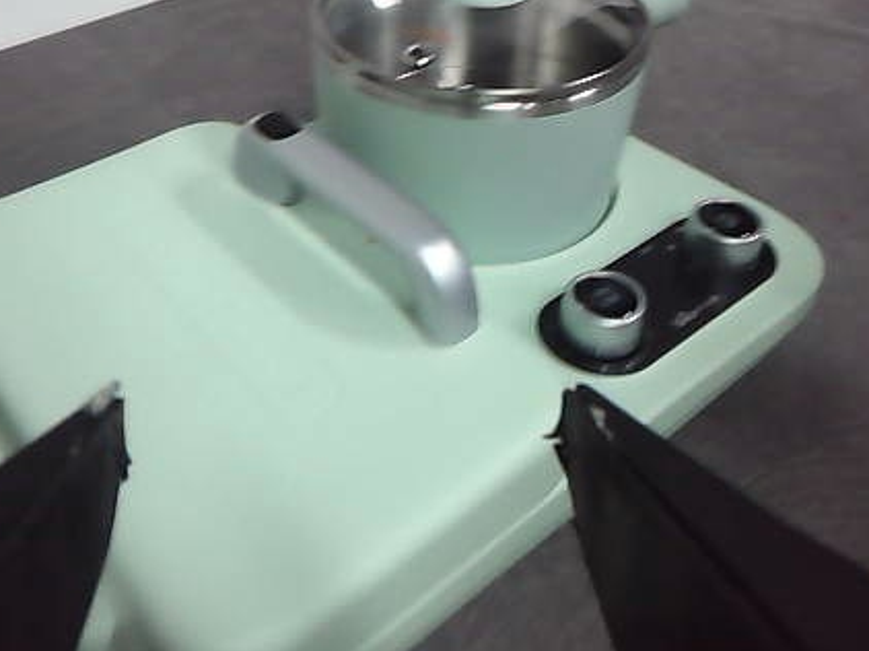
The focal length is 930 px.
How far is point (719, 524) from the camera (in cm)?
8.5
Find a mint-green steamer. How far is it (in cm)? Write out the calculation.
Location: (478, 136)
Edge pixels: (314, 20), (624, 137)
Size in pixels = √((624 - 314)² + (137 - 20)²) = 331 px
Real size ≈ 15.2 cm
Distance from the camera = focal length × real size / size in pixels = 930 × 15.2 / 331 = 42.7 cm
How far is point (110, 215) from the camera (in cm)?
41.4
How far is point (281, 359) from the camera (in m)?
0.339
